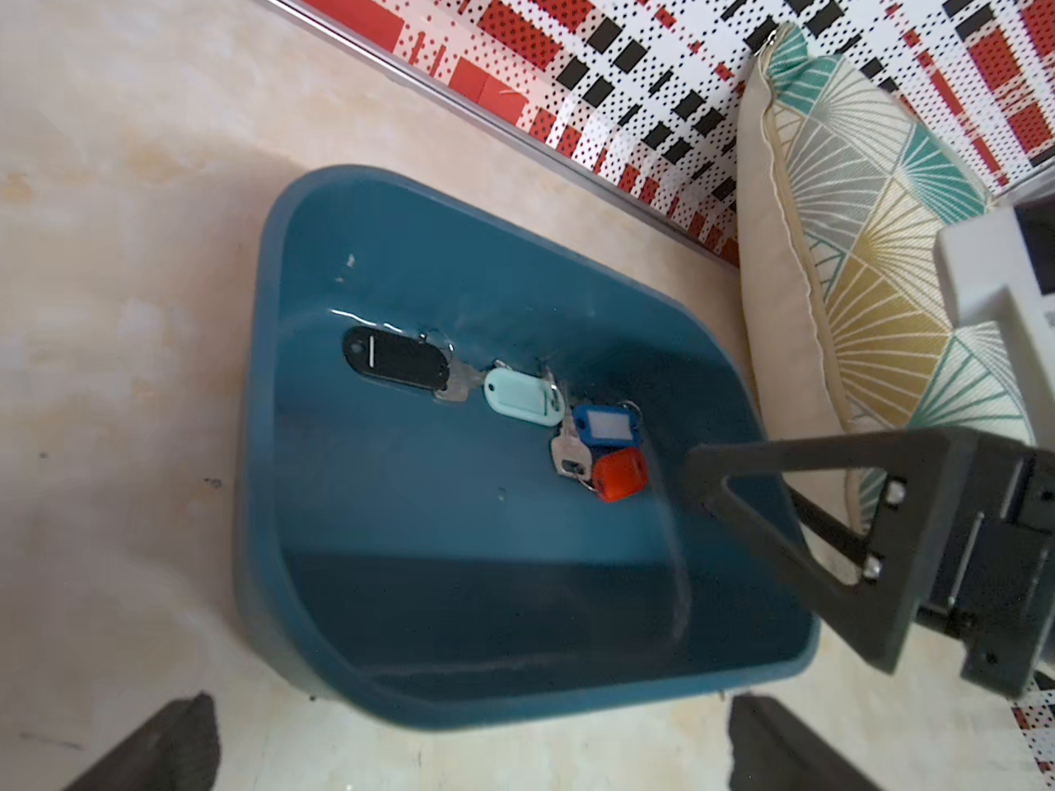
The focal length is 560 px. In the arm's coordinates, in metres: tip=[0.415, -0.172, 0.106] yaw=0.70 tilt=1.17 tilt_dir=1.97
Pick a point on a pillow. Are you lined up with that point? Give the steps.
Pillow: pixel (851, 197)
Where the gripper would land if it went straight down: (276, 764)
Error right in the image ≈ 0.287 m
Error up in the image ≈ 0.315 m
Image right, in the arm's axes = (cos(yaw), sin(yaw)) = (cos(0.70), sin(0.70)) = (0.765, 0.644)
Image up, in the arm's axes = (-sin(yaw), cos(yaw)) = (-0.644, 0.765)
Move = error right * image right + error up * image up = 0.287 * (0.765, 0.644) + 0.315 * (-0.644, 0.765) = (0.017, 0.426) m
New position = tip + move = (0.415, -0.172) + (0.017, 0.426) = (0.432, 0.254) m
Distance to move = sqrt(0.017^2 + 0.426^2) = 0.426 m
Lined up (within 0.02 m)? 0.426 >= 0.02, so no
